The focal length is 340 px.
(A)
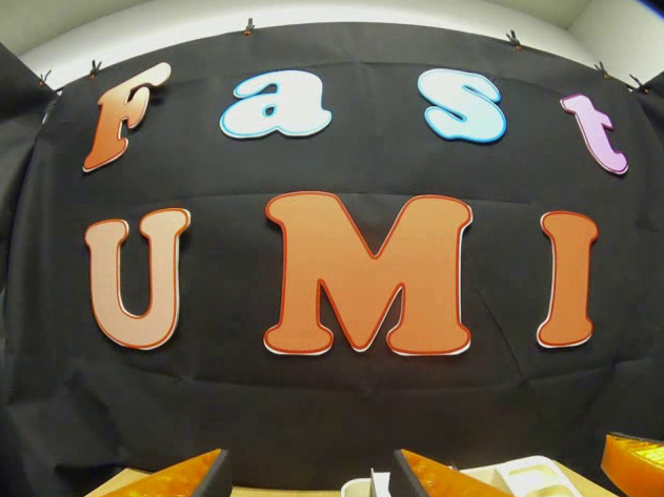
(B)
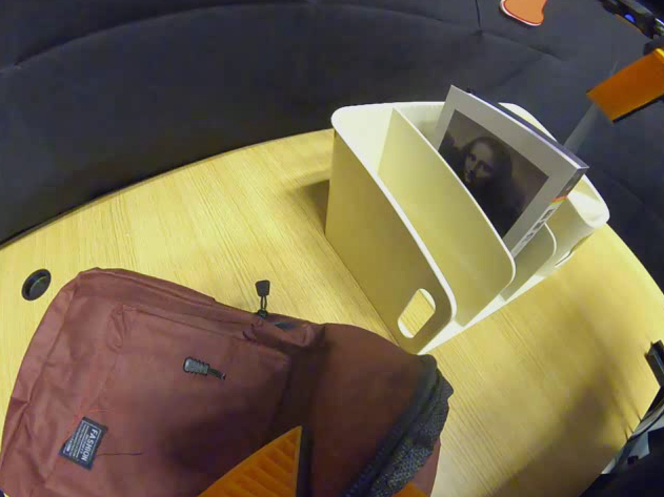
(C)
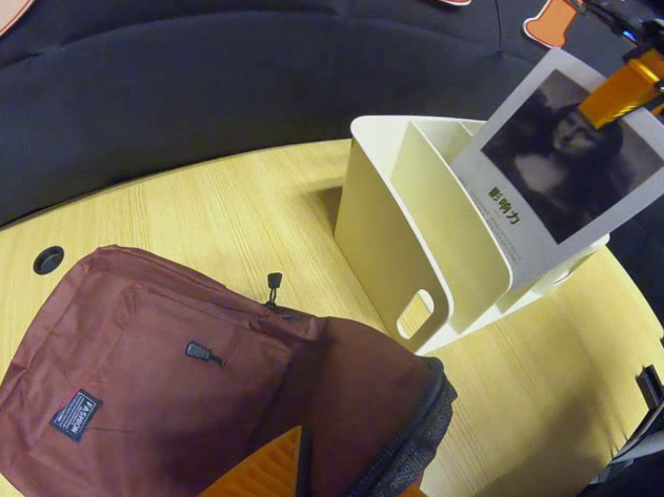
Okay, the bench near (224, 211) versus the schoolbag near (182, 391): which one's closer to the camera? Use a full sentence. Out of the bench near (224, 211) and the schoolbag near (182, 391), closest to the camera is the schoolbag.
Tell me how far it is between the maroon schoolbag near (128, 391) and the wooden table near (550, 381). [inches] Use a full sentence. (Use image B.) The distance from the maroon schoolbag near (128, 391) to the wooden table near (550, 381) is 19.2 in.
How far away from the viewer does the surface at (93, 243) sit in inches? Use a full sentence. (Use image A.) Looking through the camera, the surface at (93, 243) is about 24.6 in away.
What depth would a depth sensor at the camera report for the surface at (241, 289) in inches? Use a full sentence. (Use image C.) Relative to the camera, the surface at (241, 289) sits at a depth of 15.2 in.
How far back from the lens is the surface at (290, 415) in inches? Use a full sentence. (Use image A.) The camera sees the surface at (290, 415) at a depth of 21.3 in.
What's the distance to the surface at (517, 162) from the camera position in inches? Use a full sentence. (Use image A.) In camera coordinates, the surface at (517, 162) has a depth of 22.8 in.
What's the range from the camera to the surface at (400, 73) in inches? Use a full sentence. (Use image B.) From the lens, the surface at (400, 73) is about 18.6 in away.
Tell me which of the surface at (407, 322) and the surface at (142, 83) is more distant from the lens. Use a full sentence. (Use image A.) Between the surface at (142, 83) and the surface at (407, 322), the one that lies farther from the camera is the surface at (142, 83).
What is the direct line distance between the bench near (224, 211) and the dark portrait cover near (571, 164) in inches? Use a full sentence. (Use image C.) The distance from the bench near (224, 211) to the dark portrait cover near (571, 164) is 17.0 in.
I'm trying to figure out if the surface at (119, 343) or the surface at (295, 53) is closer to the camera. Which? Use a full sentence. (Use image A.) Between the surface at (119, 343) and the surface at (295, 53), the one more in the foreground is the surface at (119, 343).
